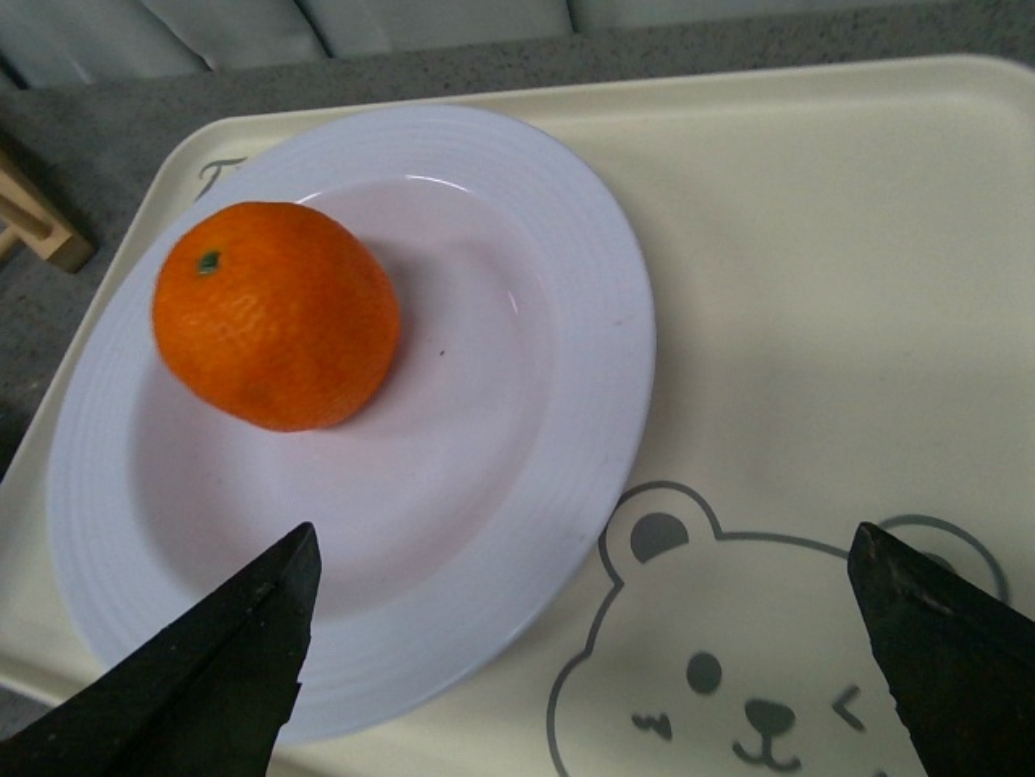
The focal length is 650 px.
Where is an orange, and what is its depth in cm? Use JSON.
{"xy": [275, 308], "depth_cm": 18.2}
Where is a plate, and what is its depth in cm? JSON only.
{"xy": [461, 497], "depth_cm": 19.9}
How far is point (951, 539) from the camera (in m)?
0.161
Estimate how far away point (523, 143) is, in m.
0.222
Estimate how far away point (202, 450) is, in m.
0.243
